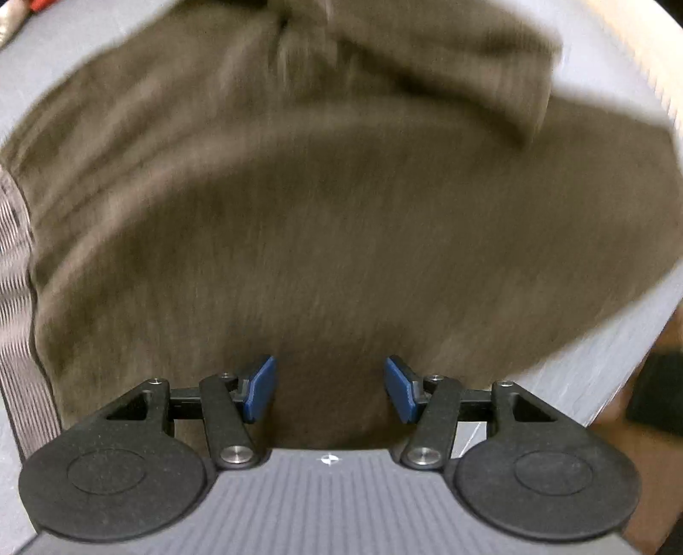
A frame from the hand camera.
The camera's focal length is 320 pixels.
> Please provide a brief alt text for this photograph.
Brown garment on a pale grey surface
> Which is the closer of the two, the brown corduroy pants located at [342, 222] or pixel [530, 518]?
Pixel [530, 518]
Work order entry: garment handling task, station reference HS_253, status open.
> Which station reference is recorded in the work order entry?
The recorded station reference is HS_253.
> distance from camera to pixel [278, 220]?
17.9 centimeters
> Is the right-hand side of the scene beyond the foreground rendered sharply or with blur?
The right-hand side of the scene appears noticeably blurred.
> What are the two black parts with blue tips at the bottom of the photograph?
They are the fingers of a gripper.
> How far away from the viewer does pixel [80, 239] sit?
14.0 centimeters
